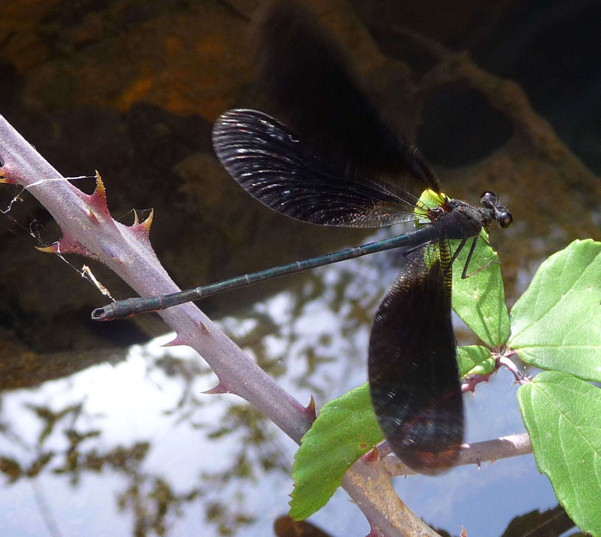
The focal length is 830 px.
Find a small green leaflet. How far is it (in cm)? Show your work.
Pixel: (332, 449)
Edges: (292, 517), (368, 386)
Size in the image = sqrt((368 - 292)^2 + (517 - 386)^2) = 151 px
True size: about 1.7 cm
Depth = focal length * true size / size in the image = 830 * 1.7 / 151 = 9.3 cm
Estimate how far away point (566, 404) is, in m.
0.097
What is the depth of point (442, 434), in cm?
10.1
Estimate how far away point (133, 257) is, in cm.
9.4
